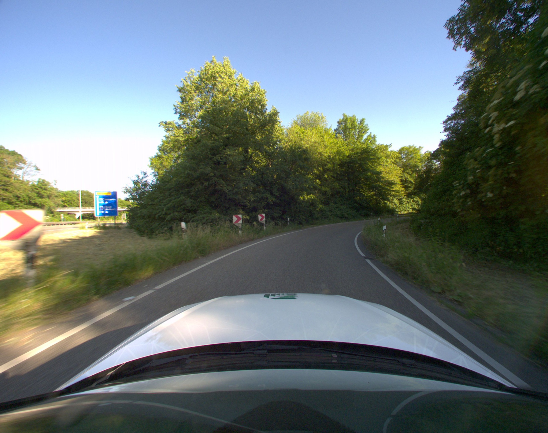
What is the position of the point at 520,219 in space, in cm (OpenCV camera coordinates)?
(823, 16, 697)

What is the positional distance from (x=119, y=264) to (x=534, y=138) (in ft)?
36.6

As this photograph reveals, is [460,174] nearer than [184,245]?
No

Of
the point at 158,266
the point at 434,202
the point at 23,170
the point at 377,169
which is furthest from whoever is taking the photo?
the point at 23,170

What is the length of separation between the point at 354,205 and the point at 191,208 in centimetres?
2882

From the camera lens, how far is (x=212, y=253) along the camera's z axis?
7.61 meters

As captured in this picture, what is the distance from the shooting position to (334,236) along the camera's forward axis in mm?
14085

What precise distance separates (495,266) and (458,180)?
329cm

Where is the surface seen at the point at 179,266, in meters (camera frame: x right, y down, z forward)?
(-2.75, 1.41, 5.74)

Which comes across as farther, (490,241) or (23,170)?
(23,170)

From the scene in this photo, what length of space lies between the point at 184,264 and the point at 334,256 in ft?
16.8

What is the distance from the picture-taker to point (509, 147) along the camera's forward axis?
635 cm

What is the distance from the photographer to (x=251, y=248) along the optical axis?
877 centimetres

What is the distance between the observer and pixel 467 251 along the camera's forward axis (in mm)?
8398

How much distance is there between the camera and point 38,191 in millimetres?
70351

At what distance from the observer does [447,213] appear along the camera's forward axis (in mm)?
11710

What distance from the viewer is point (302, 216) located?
24.2 m

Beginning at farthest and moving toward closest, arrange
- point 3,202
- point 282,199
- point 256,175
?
point 3,202
point 282,199
point 256,175

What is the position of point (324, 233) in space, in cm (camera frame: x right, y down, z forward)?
(369, 142, 1633)

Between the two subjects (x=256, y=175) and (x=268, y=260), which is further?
(x=256, y=175)

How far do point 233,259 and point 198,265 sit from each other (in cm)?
115

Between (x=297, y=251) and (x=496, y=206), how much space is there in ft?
22.6

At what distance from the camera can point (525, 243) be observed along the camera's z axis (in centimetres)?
609
